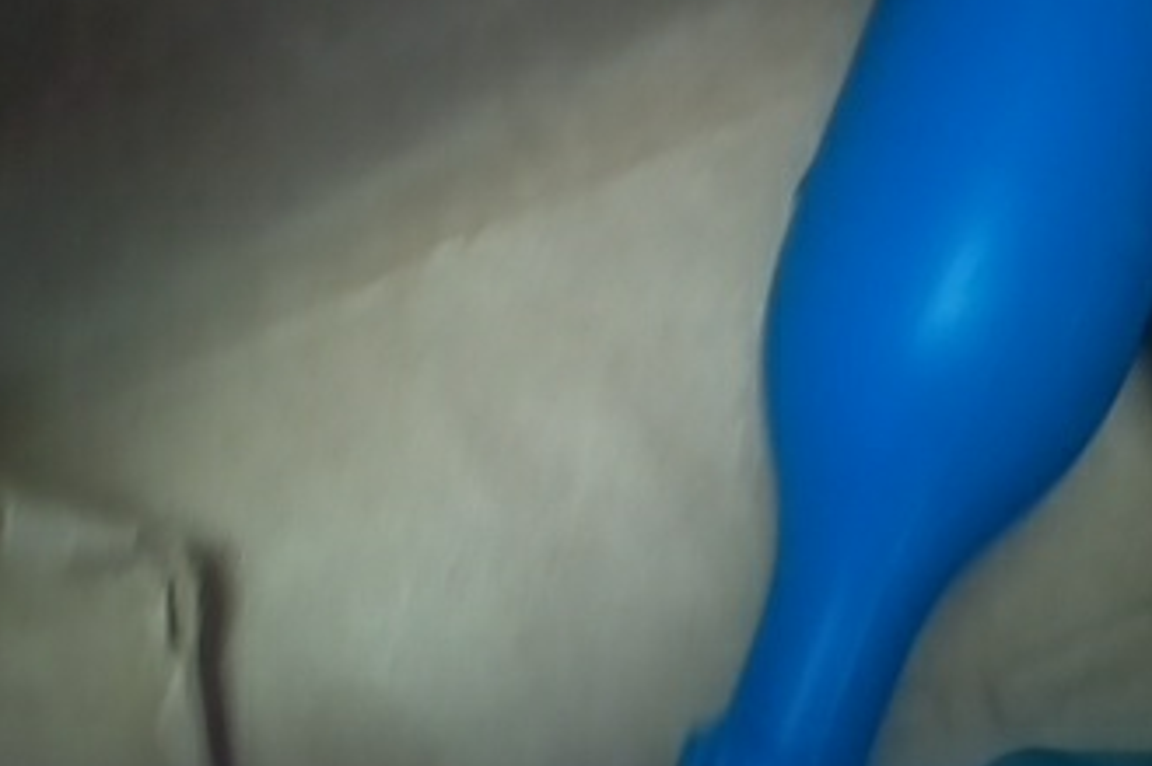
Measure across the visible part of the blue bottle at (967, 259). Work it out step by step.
Physical size ≈ 3.2 cm
Edge pixels: (800, 197), (1148, 328)
Apparent size = √((1148 - 800)² + (328 - 197)²) = 372 px
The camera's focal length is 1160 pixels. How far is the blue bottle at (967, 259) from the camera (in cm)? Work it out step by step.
Distance = focal length · physical size / apparent size = 1160 · 3.2 / 372 = 10.0 cm
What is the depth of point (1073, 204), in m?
0.094
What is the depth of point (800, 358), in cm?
10.1
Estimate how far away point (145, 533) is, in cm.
12.2
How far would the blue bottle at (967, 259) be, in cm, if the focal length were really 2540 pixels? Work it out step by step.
Distance = focal length · physical size / apparent size = 2540 · 3.2 / 372 = 21.8 cm
